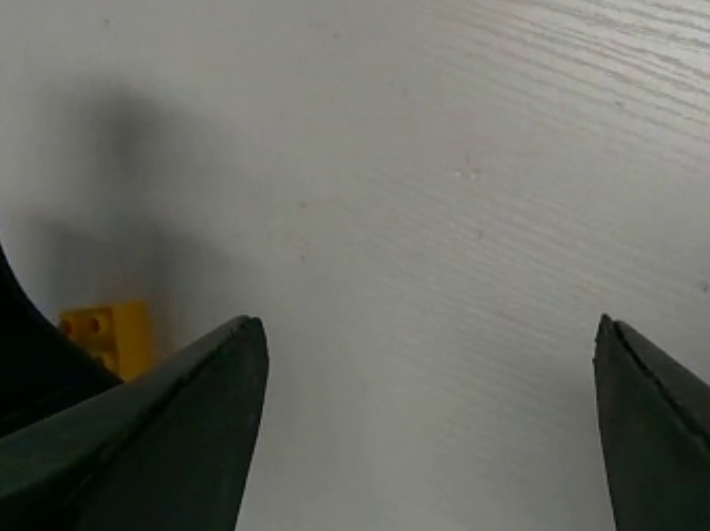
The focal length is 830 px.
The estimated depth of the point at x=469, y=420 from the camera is 0.308 metres.
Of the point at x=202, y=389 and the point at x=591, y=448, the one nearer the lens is the point at x=202, y=389.
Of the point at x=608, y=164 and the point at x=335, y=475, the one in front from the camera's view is the point at x=608, y=164.
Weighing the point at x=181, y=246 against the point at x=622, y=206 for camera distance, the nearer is the point at x=622, y=206.
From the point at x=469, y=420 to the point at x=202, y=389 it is 0.204 metres.
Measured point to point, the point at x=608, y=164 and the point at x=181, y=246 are 0.188 metres apart.
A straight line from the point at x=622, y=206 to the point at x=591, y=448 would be 0.086 metres long.
